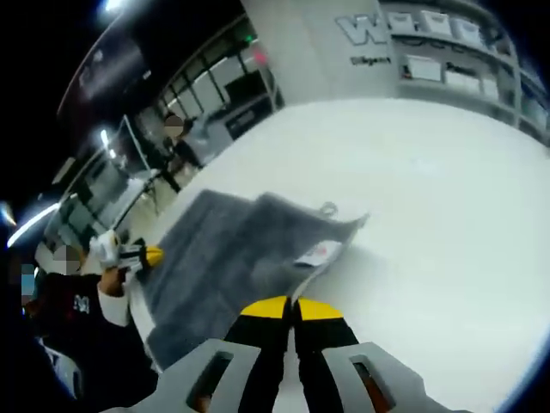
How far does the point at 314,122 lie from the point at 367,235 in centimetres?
53.5

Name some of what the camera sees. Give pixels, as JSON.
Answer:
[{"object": "white label", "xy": [316, 254]}]

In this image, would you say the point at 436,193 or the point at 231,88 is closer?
the point at 436,193

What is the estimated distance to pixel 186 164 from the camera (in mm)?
2601

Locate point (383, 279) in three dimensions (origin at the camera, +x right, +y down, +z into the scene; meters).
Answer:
(0.120, 0.080, 0.193)

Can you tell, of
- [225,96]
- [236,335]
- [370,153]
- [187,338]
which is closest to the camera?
[236,335]

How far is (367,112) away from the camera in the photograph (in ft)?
1.861

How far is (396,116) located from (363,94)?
200.8cm

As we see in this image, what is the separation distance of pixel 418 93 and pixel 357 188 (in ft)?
7.755

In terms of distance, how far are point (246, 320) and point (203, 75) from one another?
15.408 ft

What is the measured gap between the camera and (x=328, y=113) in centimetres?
65.9

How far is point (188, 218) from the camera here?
433 millimetres

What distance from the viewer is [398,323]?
0.150m

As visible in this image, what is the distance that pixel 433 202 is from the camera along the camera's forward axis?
233mm

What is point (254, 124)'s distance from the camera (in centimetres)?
222.9

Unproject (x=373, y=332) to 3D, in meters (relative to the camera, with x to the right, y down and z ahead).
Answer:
(0.096, 0.131, 0.155)

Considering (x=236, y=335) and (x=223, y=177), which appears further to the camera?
(x=223, y=177)

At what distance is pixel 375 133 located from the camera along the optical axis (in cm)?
43.5
